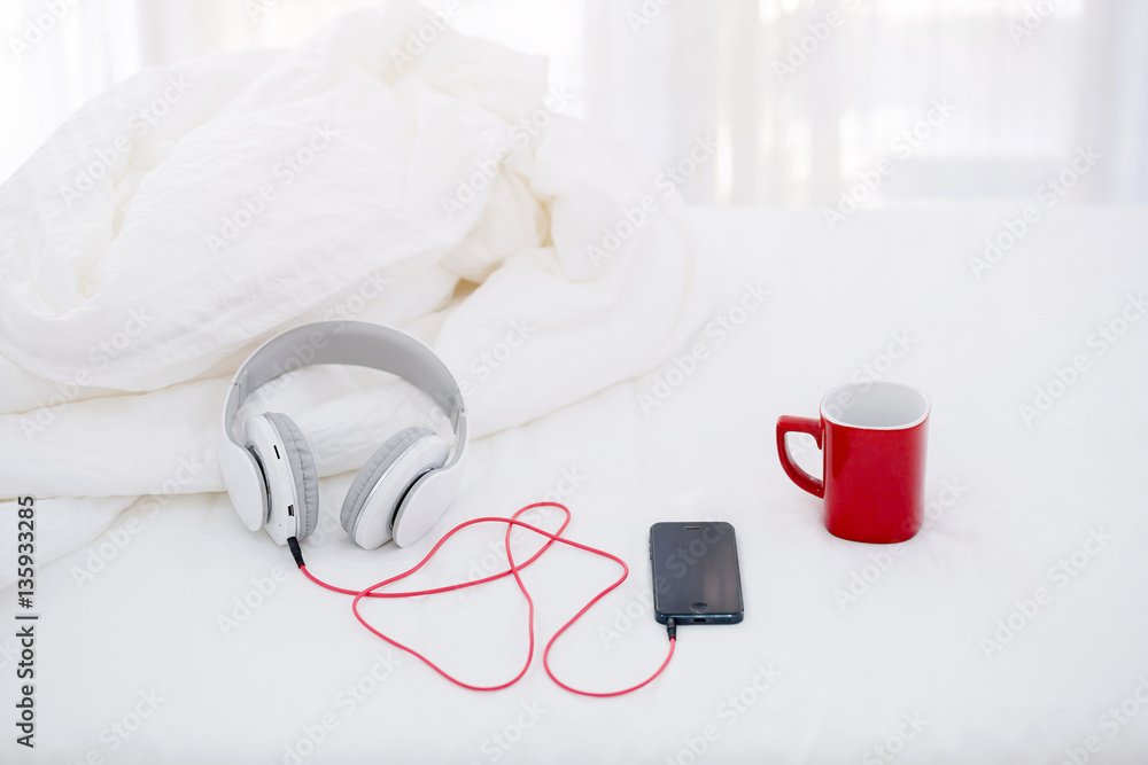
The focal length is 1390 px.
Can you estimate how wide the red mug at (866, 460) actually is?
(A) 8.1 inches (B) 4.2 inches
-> (B)
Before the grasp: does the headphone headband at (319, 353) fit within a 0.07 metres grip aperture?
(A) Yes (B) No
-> (B)
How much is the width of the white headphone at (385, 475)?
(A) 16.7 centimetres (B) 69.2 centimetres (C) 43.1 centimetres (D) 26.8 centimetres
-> (A)
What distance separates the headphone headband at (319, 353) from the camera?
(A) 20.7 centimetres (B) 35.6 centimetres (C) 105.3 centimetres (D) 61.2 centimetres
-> (C)
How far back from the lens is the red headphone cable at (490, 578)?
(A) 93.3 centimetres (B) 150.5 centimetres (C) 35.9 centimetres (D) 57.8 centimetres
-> (A)
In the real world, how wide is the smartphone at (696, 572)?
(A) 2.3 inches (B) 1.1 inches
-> (A)
